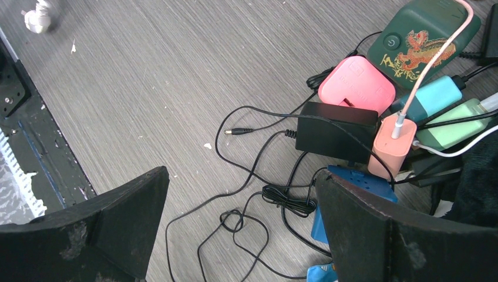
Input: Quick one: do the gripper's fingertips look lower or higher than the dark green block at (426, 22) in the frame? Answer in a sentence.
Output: In the frame, the gripper's fingertips appear lower than the dark green block at (426, 22).
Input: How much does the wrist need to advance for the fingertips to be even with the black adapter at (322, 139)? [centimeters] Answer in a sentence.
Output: The fingertips would draw even with the black adapter at (322, 139) after a forward move of 8.1 cm.
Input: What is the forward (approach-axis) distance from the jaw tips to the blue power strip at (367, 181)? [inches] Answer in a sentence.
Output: The blue power strip at (367, 181) lies ahead of the gripper tips, along the gripper axis, by 1.6 in.
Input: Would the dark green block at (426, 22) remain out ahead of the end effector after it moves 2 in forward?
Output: Yes
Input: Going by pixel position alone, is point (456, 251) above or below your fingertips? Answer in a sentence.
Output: In the picture, point (456, 251) is below the fingertips.
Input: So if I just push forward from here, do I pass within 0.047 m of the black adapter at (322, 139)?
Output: No
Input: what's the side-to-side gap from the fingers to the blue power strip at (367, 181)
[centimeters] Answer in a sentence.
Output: The lateral offset of the blue power strip at (367, 181) from the gripper fingertips is 11.5 cm to the right.
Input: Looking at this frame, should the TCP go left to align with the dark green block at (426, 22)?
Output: No
